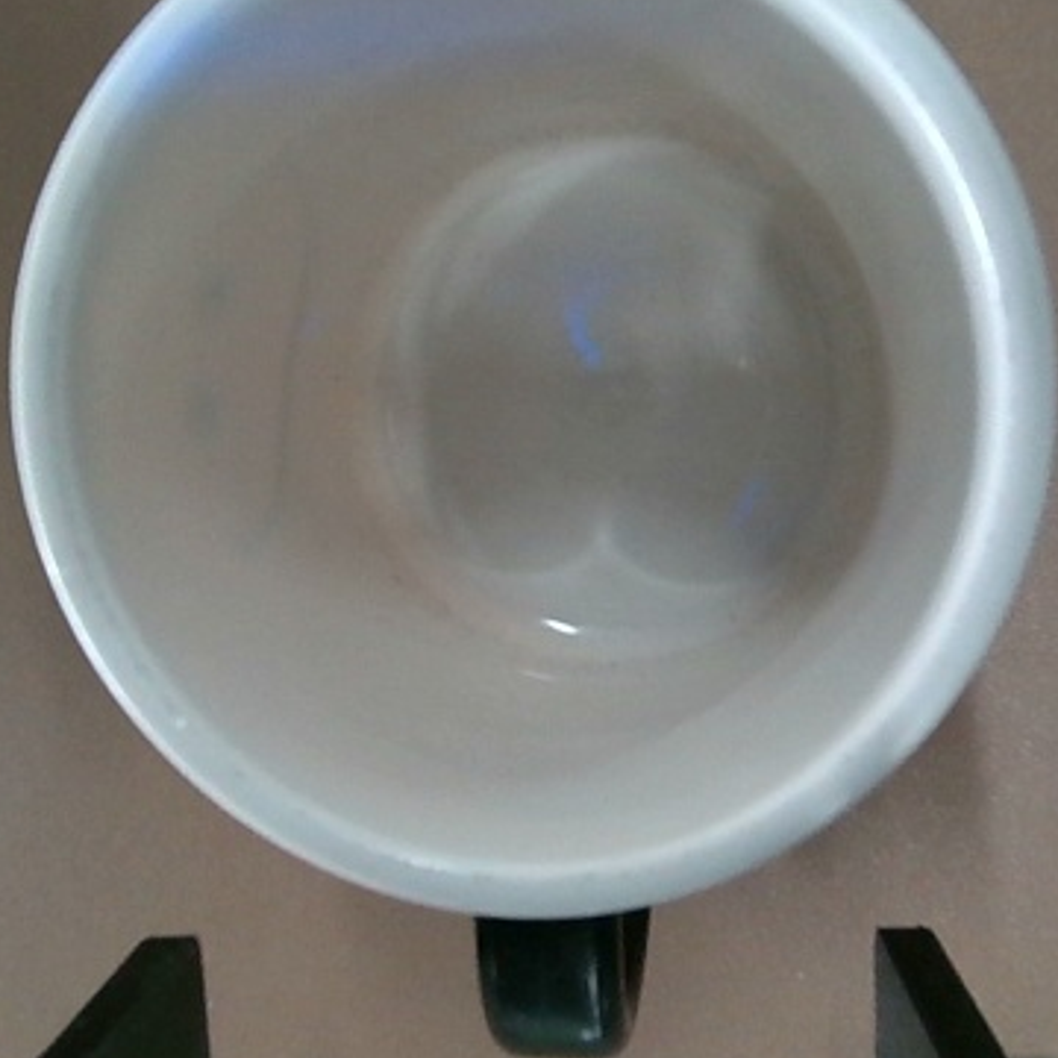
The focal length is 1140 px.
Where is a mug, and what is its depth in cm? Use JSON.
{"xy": [536, 345], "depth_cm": 18.6}
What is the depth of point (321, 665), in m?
0.133
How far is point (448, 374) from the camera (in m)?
0.187
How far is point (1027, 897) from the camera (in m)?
0.187
